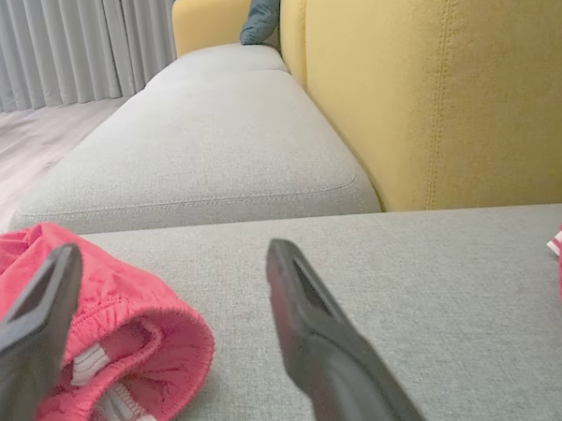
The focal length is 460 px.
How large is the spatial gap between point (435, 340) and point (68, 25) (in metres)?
3.987

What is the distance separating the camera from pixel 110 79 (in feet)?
12.082

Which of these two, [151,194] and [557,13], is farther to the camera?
[151,194]

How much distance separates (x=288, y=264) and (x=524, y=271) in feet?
1.016

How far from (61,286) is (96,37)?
400.8cm

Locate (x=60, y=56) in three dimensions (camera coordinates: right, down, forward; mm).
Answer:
(-1814, -1300, 3566)

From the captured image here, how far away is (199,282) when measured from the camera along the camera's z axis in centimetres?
34.8

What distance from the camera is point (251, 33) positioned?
236.1 centimetres

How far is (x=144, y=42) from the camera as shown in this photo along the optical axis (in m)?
3.612

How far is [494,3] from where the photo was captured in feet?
1.701

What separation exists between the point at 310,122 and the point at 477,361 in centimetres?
69.3

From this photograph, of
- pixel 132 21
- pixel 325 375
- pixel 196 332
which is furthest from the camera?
pixel 132 21

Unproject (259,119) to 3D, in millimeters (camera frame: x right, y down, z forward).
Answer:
(-43, -176, 906)

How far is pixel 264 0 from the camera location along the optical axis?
7.648 ft

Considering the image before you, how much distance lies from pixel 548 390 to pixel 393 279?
113 millimetres

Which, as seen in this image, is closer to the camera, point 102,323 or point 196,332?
point 102,323

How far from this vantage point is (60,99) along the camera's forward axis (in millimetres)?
3701

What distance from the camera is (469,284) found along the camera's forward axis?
343 mm

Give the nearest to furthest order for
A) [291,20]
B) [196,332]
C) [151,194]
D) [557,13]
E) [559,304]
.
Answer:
[196,332]
[559,304]
[557,13]
[151,194]
[291,20]

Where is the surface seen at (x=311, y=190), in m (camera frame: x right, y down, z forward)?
(0.038, -0.027, 0.659)

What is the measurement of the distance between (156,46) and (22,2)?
3.795 feet

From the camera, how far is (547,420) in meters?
0.241

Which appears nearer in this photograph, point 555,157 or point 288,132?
point 555,157
